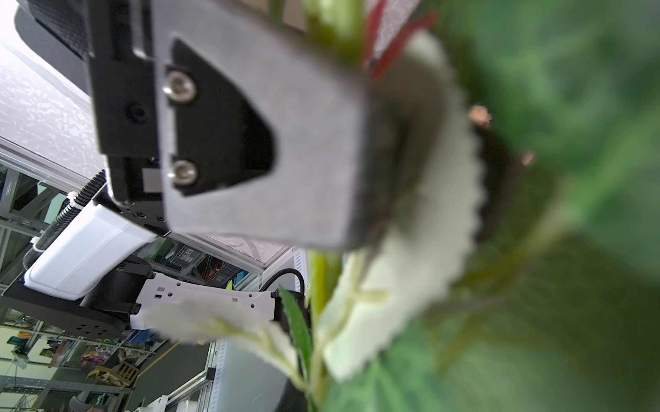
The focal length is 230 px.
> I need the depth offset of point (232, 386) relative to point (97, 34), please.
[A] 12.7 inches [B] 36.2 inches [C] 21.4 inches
C
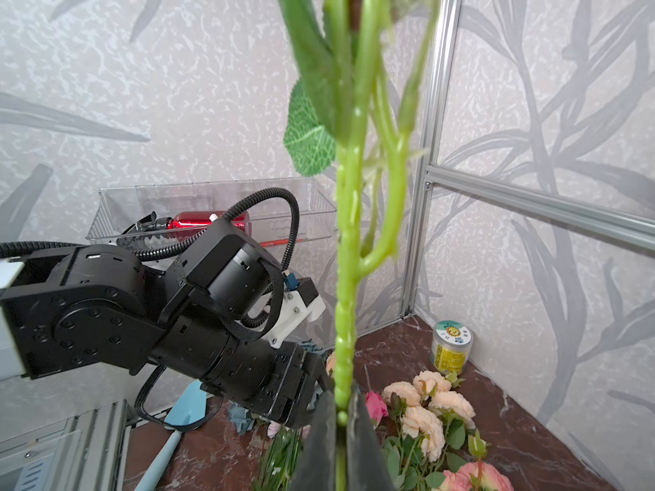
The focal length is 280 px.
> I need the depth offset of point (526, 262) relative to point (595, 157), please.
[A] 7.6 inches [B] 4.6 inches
B
